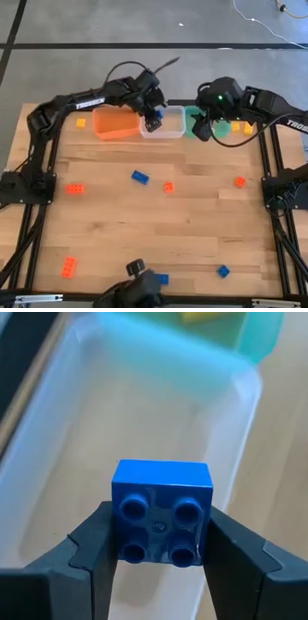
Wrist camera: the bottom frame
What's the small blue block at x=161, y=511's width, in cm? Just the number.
3.1
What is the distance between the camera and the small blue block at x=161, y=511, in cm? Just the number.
9.0
